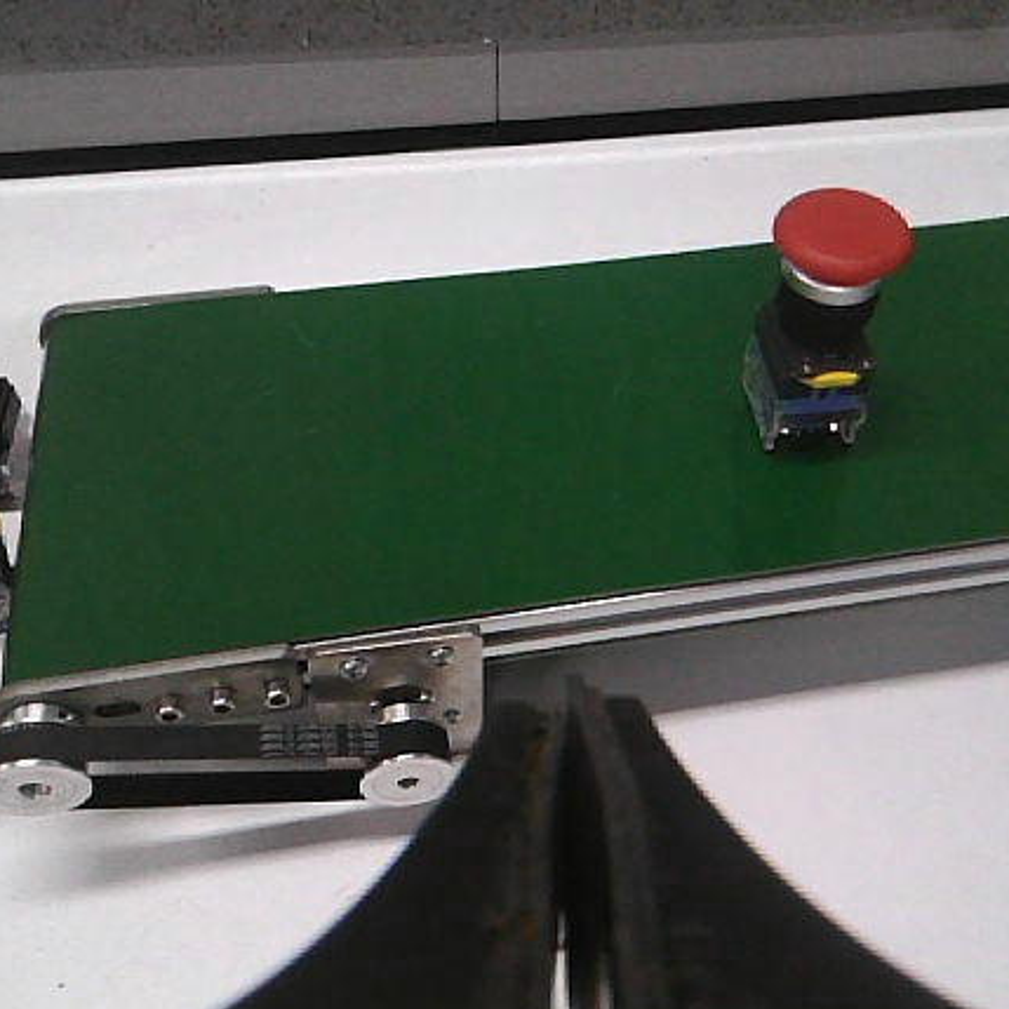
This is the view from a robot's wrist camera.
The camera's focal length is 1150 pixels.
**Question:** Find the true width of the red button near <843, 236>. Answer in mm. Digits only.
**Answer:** 36

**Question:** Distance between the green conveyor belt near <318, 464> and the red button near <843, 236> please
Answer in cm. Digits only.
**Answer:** 17.0

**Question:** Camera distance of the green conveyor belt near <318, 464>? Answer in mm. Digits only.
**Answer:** 361

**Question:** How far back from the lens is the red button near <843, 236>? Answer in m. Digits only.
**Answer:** 0.309

